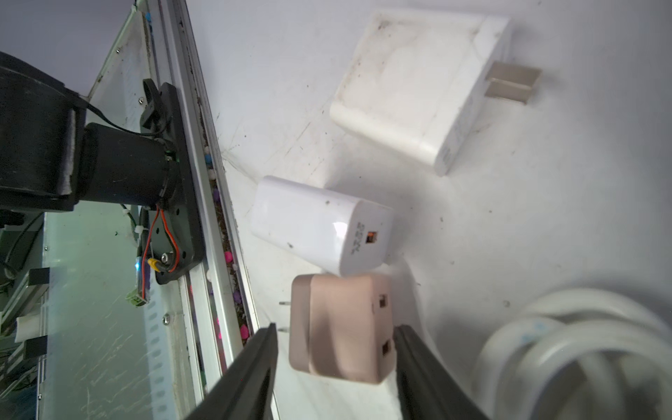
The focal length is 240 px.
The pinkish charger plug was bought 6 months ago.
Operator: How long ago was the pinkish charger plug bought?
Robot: It was bought 6 months ago.
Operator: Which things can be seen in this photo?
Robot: There are white and pinkish charger plugs, a coiled white cable, dark gripper fingers, and some black equipment with wires.
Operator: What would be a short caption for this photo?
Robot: Gripper over chargers on a white surface
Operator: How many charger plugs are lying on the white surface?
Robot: There are three charger plugs on the white surface.
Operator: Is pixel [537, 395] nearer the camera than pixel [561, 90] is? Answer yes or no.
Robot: yes
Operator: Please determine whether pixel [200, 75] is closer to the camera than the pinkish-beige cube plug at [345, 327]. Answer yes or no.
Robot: no
